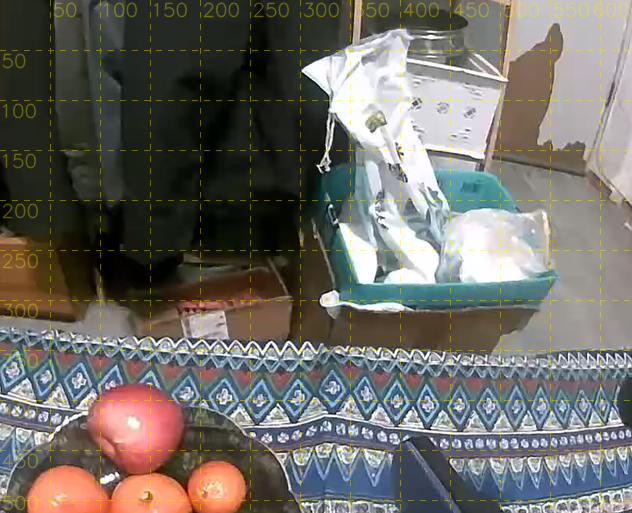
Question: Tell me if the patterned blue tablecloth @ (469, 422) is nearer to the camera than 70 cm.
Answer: yes

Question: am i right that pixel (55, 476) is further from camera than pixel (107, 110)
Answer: no

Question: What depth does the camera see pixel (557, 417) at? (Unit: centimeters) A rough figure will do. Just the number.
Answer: 49

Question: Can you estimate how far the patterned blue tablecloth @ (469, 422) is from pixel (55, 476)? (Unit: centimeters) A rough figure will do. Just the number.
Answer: 39

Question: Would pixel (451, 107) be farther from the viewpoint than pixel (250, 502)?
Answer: yes

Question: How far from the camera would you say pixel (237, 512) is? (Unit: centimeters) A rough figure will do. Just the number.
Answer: 36

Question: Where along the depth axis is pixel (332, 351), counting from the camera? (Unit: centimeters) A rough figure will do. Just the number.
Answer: 48

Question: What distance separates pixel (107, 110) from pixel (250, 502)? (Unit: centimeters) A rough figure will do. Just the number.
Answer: 47

